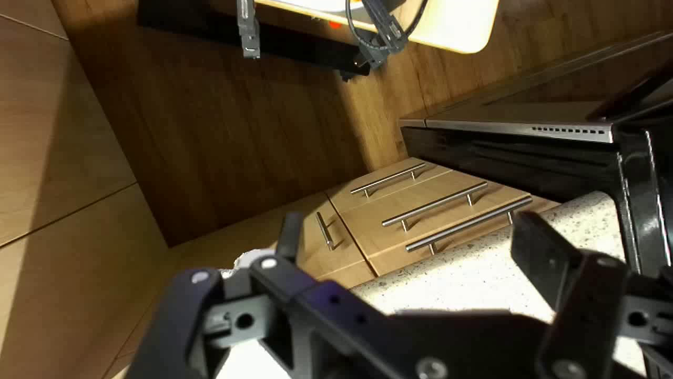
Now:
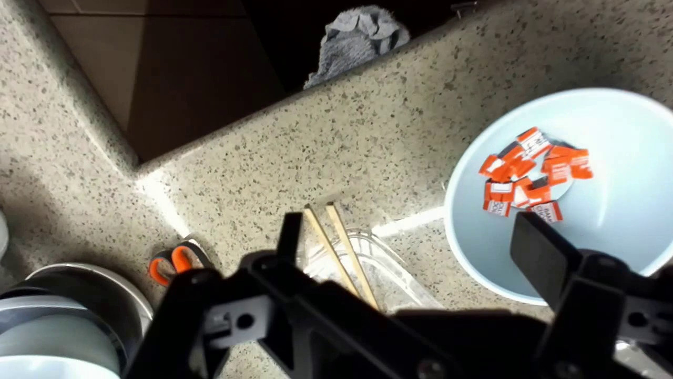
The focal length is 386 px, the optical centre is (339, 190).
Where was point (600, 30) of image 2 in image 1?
hidden
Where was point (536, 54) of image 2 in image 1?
hidden
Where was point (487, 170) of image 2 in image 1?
out of view
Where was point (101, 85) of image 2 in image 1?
out of view
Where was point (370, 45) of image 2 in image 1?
hidden
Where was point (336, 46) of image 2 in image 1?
hidden
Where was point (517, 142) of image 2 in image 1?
out of view
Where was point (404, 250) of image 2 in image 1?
out of view
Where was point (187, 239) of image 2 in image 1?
out of view
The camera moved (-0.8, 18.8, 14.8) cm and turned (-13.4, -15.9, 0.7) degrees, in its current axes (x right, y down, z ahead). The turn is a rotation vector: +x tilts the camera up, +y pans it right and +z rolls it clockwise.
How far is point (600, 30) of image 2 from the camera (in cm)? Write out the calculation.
Same point in image 1: hidden, so can't triangulate
Depth by eye ~ 31.7 cm
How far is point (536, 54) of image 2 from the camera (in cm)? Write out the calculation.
Same point in image 1: hidden, so can't triangulate
Depth by eye ~ 32.9 cm
